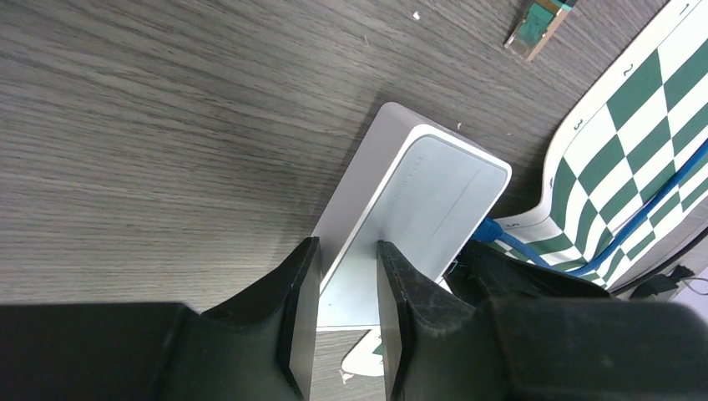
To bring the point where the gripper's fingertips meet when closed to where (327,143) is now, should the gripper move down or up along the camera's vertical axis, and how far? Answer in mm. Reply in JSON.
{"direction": "up", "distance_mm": 40}

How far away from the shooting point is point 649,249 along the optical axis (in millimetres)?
416

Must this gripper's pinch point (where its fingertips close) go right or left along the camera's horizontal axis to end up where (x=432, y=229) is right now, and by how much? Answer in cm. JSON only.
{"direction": "right", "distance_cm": 3.7}

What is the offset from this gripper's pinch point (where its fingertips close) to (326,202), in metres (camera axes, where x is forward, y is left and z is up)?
(0.003, 0.008, 0.018)

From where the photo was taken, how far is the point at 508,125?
7.01 inches

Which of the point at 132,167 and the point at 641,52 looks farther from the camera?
the point at 641,52

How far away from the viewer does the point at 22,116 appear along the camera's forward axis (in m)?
0.090

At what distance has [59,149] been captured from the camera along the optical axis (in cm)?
9.8

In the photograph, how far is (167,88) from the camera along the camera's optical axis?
0.101 metres

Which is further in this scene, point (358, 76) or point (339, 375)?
point (339, 375)

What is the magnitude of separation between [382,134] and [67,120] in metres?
0.094

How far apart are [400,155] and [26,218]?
0.379ft

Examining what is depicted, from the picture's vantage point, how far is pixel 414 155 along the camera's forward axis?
12.8 centimetres

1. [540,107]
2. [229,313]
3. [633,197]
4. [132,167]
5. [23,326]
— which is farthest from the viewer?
[633,197]

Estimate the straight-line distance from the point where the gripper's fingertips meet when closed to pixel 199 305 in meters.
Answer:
0.068

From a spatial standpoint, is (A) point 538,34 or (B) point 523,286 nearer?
(A) point 538,34

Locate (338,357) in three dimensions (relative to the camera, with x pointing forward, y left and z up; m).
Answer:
(0.231, 0.010, -0.100)

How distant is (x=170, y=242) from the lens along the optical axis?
13.0 cm

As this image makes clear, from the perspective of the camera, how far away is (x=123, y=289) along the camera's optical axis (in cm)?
13.2

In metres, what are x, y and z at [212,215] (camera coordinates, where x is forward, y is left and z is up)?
(0.131, 0.052, -0.005)

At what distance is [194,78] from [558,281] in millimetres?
203

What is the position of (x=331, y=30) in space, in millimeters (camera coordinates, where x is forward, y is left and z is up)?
(113, 7, 54)

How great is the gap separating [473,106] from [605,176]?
162 mm

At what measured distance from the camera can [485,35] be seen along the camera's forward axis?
14.1 centimetres

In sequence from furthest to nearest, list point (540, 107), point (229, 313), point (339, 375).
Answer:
point (339, 375) > point (540, 107) > point (229, 313)

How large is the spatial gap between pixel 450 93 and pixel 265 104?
7.7 centimetres

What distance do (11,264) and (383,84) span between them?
0.133 metres
